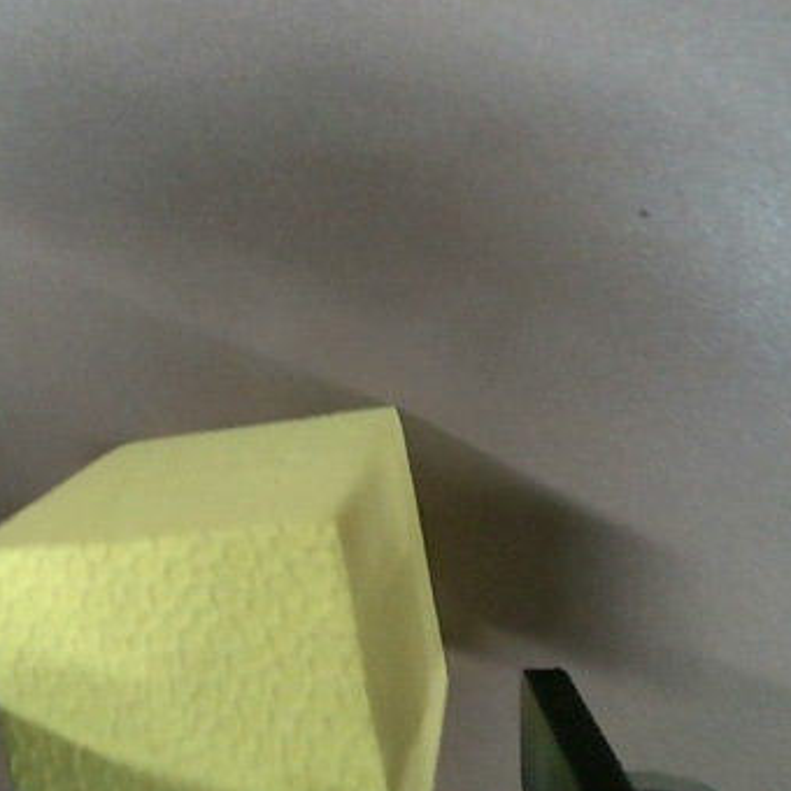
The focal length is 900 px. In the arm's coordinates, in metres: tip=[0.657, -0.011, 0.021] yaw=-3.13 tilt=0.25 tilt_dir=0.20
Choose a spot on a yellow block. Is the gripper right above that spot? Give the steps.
Yellow block: pixel (208, 703)
Where the gripper would land: (258, 684)
Gap right in the image: about 0.005 m, ignoring height (the point only appears left of the landing spot because of the viewpoint)
Gap up in the image: about 0.019 m, ignoring height (the point only appears below the landing spot because of the viewpoint)
Image right, in the arm's axes = (cos(yaw), sin(yaw)) = (cos(-3.13), sin(-3.13)) = (-1.000, -0.012)
Image up, in the arm's axes = (-sin(yaw), cos(yaw)) = (0.012, -1.000)
Move = gap right * image right + gap up * image up = 0.005 * (-1.000, -0.012) + 0.019 * (0.012, -1.000) = (-0.005, -0.019) m
Goal = tip + move = (0.657, -0.011) + (-0.005, -0.019) = (0.652, -0.030) m
Length of the move = sqrt((-0.005)^2 + (-0.019)^2) = 0.01965 m
Lined up (within 0.02 m)? 0.01965 < 0.02, so yes
